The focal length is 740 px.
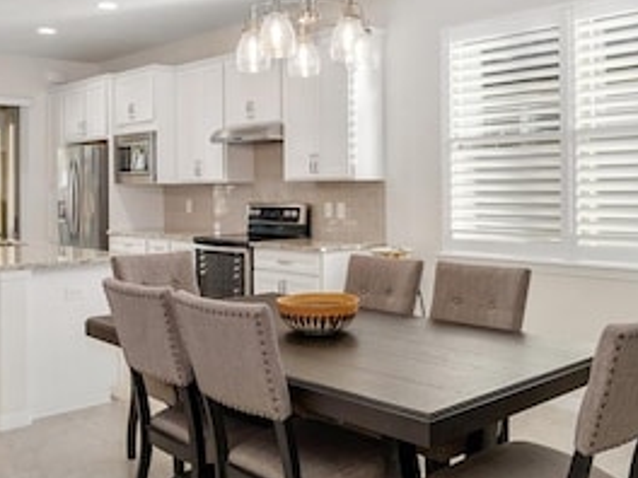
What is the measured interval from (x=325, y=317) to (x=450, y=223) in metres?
2.17

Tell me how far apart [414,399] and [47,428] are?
268cm

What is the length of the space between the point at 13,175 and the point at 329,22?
4040 mm

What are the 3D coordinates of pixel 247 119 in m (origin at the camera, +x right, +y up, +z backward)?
(-0.57, 0.97, -5.87)

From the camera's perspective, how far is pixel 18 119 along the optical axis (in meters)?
7.64

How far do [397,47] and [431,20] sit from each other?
324mm

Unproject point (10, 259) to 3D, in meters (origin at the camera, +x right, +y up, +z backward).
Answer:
(-1.73, -0.10, -4.18)

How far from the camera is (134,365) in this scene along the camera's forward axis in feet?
8.89

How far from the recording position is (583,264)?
4083 mm

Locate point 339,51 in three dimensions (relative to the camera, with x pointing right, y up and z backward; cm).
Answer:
(8, 70, -270)

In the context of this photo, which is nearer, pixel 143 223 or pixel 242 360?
pixel 242 360

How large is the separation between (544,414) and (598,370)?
101 inches

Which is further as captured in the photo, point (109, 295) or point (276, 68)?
point (276, 68)

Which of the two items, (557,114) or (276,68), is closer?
(557,114)

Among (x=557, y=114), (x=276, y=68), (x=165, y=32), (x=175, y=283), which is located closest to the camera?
(x=175, y=283)

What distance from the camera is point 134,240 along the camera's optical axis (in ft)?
21.8

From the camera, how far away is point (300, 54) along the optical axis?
272 centimetres

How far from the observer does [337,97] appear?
505cm

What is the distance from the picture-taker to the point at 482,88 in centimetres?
449

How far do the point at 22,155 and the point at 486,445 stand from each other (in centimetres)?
641

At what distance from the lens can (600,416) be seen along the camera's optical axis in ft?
5.90

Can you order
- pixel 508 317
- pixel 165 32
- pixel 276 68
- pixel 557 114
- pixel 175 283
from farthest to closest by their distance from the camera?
1. pixel 165 32
2. pixel 276 68
3. pixel 557 114
4. pixel 175 283
5. pixel 508 317

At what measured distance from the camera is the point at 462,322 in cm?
309
